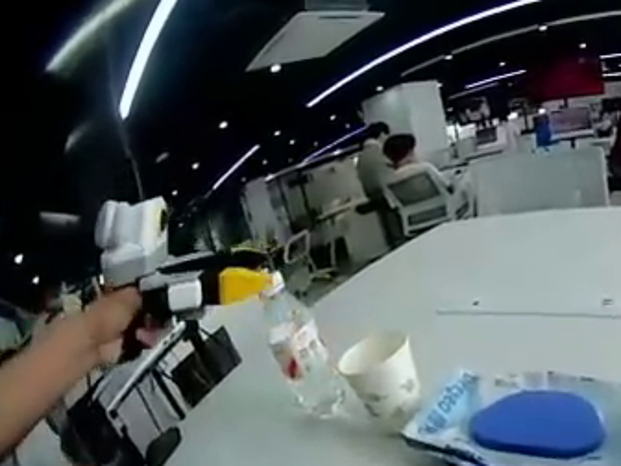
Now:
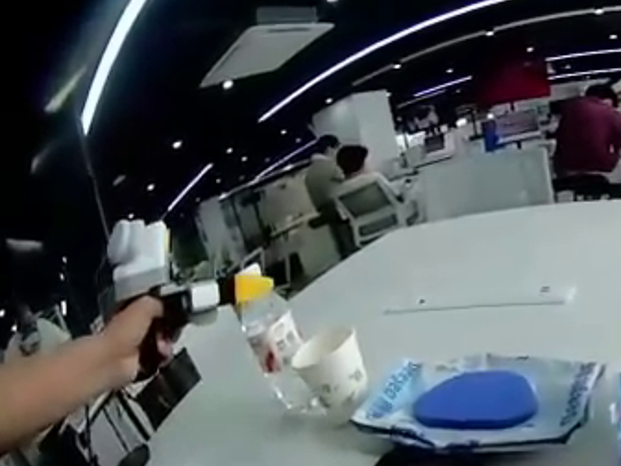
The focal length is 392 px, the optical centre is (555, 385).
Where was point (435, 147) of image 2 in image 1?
[486, 139]
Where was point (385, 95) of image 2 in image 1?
[436, 85]
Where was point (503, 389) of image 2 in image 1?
[568, 414]
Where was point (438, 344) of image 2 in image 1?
[495, 355]
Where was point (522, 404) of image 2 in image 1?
[588, 433]
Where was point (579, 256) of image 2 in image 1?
out of view
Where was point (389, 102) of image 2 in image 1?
[440, 93]
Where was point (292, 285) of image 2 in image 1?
[338, 269]
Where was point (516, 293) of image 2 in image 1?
[577, 302]
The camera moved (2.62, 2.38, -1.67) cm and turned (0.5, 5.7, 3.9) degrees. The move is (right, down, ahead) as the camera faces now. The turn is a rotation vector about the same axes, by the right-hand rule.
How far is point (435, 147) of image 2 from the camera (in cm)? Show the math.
Same point in image 1: (486, 139)
Lens distortion: too large to triangulate
Estimated depth ≈ 307.4 cm
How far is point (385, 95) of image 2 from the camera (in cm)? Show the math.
Same point in image 1: (436, 85)
Lens distortion: too large to triangulate
Estimated depth ≈ 379.7 cm
